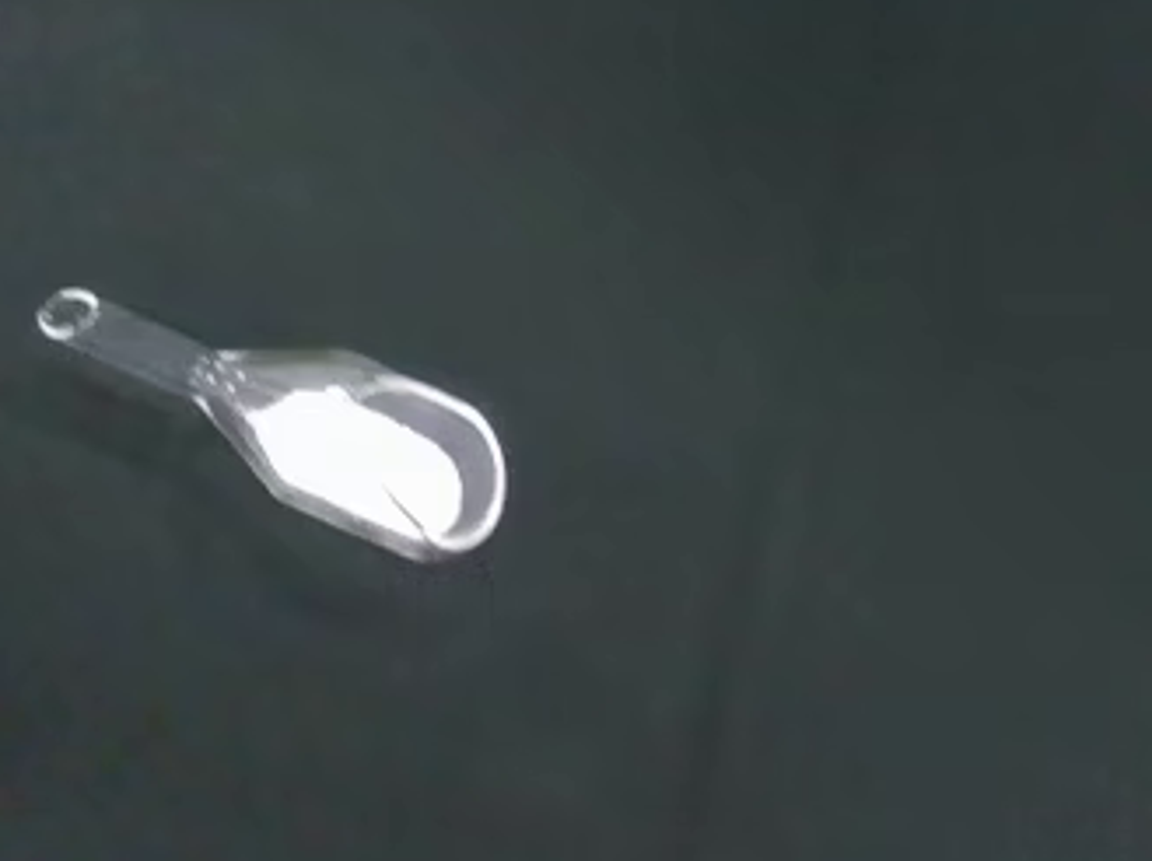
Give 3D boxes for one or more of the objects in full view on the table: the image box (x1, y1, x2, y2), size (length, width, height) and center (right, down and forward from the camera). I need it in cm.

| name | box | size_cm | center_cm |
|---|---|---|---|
| clear scoop with powder | [39, 290, 508, 560] | [10.3, 3.0, 2.2] | [-6.4, -0.2, 46.6] |

